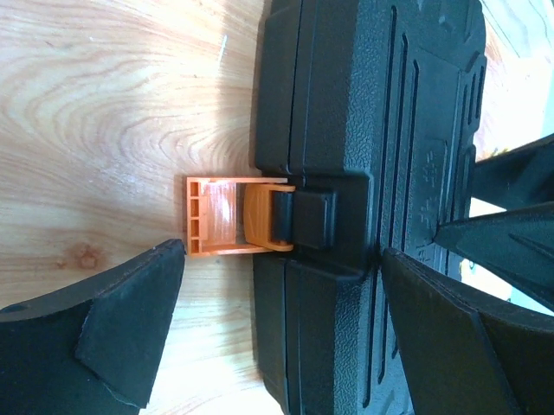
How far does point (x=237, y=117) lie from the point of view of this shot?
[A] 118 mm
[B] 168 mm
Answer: B
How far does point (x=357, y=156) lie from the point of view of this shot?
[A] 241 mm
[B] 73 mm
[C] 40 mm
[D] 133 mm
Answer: D
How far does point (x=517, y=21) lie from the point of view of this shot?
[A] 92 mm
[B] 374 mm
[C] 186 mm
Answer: B
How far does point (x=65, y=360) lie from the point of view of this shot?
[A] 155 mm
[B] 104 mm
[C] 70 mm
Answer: C
